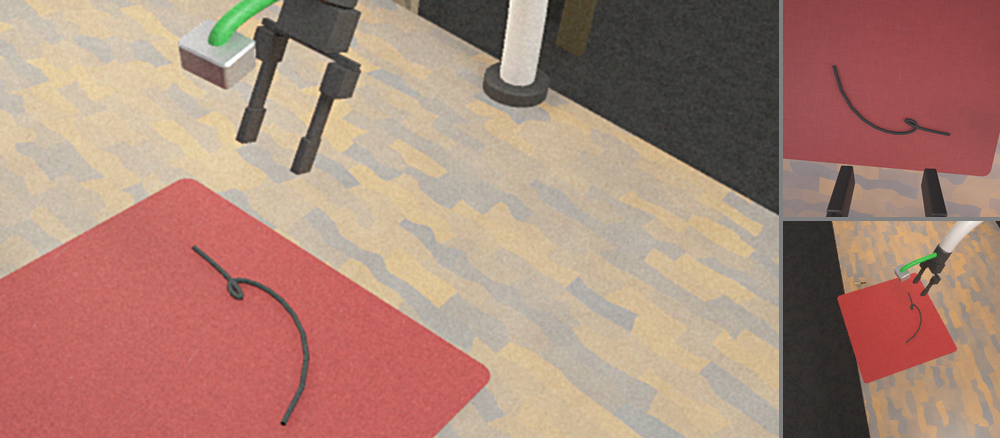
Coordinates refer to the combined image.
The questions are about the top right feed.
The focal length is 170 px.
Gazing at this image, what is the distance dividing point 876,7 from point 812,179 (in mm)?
340

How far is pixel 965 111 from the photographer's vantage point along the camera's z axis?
0.33 metres

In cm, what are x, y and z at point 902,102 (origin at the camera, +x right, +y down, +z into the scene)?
(2.1, -1.1, 32.2)

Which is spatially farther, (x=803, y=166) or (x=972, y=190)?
(x=972, y=190)

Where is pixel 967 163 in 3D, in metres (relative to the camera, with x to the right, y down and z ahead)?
(0.156, 0.111, 0.350)

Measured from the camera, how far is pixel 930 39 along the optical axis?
12.11 inches

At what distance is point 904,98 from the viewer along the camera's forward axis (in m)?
0.32

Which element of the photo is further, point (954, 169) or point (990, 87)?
point (954, 169)

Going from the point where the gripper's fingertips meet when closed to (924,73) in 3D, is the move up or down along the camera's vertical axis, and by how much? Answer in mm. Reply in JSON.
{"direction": "up", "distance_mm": 115}

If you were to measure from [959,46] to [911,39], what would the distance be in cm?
8.8

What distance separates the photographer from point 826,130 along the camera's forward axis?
321 mm

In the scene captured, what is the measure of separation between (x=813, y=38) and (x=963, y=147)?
1.130 feet

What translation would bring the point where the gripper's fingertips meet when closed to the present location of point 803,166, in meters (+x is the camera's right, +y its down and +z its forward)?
(-0.166, 0.061, 0.202)

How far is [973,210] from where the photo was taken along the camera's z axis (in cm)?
37.1

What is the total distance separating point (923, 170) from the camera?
1.137ft

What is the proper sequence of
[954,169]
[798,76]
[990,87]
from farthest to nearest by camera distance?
1. [954,169]
2. [990,87]
3. [798,76]

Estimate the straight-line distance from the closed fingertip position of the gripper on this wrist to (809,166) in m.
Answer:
0.26

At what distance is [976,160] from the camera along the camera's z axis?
35.1 centimetres

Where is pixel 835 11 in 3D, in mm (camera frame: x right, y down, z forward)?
(-95, -164, 290)

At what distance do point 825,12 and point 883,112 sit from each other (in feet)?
0.65

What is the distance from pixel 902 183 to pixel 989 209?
0.20 meters

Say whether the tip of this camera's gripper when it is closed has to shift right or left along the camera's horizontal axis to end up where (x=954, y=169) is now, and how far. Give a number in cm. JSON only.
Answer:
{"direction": "right", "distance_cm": 13.1}

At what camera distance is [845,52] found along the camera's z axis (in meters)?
0.30

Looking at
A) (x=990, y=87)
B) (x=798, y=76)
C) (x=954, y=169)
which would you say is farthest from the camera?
(x=954, y=169)

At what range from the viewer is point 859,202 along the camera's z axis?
1.149 feet

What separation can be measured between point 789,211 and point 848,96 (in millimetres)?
260

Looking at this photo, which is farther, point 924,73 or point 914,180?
point 914,180
